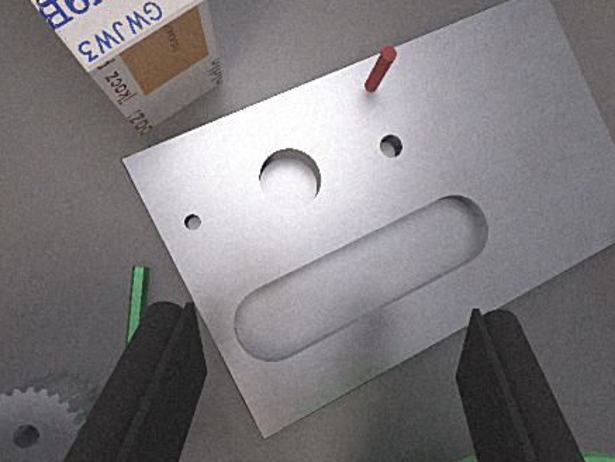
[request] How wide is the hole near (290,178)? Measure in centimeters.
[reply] 2.0 cm.
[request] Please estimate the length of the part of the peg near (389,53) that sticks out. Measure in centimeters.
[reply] 2.3 cm.
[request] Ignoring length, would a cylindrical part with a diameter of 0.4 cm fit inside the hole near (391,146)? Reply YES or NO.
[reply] YES.
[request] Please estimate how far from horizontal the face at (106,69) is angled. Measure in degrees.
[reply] 89 deg.
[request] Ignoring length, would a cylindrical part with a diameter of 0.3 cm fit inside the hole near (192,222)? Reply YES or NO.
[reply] YES.
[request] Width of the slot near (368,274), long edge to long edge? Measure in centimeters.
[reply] 2.4 cm.
